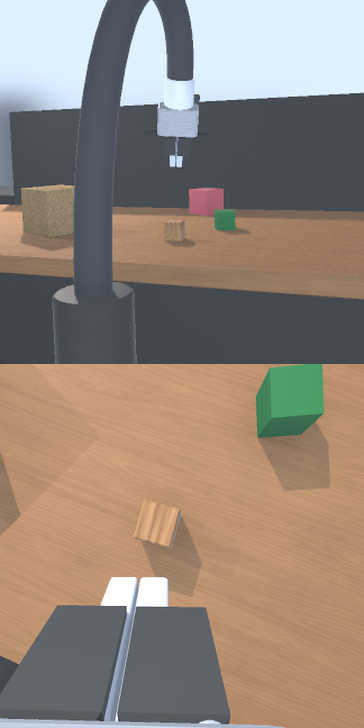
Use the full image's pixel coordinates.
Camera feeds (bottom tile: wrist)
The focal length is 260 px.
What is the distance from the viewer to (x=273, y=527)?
242mm

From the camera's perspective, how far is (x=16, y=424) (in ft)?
0.79

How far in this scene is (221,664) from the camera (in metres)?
0.24

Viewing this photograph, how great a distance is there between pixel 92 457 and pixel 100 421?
0.117 feet

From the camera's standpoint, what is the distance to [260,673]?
0.799 feet

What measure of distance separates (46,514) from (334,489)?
0.27m

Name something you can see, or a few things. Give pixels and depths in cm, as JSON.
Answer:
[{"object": "block", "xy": [158, 524], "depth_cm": 20.6}]

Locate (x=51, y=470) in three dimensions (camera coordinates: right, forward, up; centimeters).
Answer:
(-12.9, 24.1, 7.4)

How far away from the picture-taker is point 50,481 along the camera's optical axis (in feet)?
0.79

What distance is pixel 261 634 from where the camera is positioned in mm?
243

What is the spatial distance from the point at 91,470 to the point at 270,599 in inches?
8.16

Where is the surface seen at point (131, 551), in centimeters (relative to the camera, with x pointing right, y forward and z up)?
(-4.9, 24.2, -0.5)

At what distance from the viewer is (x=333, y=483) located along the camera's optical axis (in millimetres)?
241

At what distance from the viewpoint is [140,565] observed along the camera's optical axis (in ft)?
0.80

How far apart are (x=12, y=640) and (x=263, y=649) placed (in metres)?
0.24
